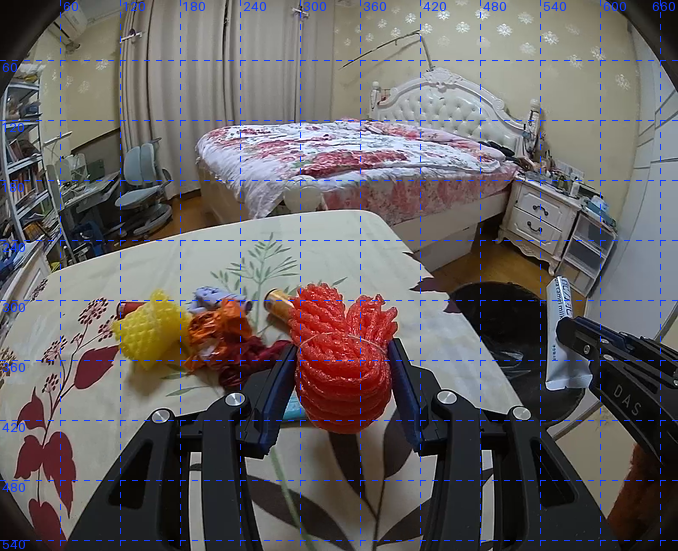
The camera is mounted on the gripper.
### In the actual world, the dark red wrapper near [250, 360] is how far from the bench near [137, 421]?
11.7 centimetres.

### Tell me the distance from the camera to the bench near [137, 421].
13.7 centimetres.

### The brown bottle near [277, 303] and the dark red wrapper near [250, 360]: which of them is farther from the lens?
The brown bottle.

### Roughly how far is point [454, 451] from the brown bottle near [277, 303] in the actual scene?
19.2 centimetres.

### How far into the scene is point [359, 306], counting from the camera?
12.6 centimetres.

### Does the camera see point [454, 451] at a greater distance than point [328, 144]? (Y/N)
N.

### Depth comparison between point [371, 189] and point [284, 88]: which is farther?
Point [284, 88].

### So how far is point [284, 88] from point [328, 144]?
215.4 centimetres.

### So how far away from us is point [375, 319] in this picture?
11.8 centimetres.

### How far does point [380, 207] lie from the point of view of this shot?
81.2 centimetres.

